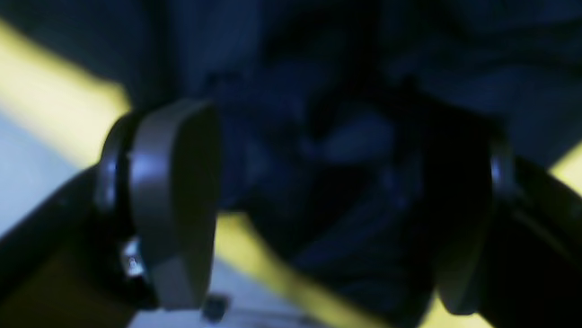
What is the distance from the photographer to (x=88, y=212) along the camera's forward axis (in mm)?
80

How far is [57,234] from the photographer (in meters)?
0.07

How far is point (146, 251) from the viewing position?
3.43 inches

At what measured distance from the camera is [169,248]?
88 millimetres

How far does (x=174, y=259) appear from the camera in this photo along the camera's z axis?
89 millimetres

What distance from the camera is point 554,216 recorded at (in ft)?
0.24

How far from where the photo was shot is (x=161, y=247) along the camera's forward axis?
87 mm
